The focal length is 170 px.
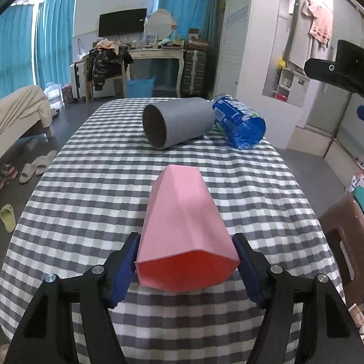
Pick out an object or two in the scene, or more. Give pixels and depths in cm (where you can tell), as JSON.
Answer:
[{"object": "brown stool", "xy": [346, 224]}, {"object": "grey cup", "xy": [177, 122], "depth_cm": 22.6}, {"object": "pink faceted cup", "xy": [184, 224], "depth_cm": 9.7}, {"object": "checkered tablecloth", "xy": [94, 182], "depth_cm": 20.0}, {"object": "blue-labelled water bottle", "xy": [238, 122]}]

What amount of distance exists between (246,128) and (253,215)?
0.473 feet

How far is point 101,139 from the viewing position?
0.907 ft

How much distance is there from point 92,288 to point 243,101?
1333 millimetres

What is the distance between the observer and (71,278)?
0.06m

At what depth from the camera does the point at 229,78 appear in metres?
1.24

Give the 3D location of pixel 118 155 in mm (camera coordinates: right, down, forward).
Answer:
(-96, -41, 244)

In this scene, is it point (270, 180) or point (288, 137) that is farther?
point (288, 137)

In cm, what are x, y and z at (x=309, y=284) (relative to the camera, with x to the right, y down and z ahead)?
(6.4, 5.0, 5.7)

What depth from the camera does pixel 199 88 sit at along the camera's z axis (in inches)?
82.17

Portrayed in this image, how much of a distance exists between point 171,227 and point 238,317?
9.6cm

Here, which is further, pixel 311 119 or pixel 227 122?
pixel 311 119

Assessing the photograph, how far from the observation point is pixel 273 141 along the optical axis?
134.1 cm

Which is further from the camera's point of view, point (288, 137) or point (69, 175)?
point (288, 137)

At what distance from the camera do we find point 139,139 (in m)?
0.28

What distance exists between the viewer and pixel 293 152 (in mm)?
1400

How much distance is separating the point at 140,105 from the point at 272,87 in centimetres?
110.8

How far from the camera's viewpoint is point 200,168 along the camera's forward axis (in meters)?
0.23
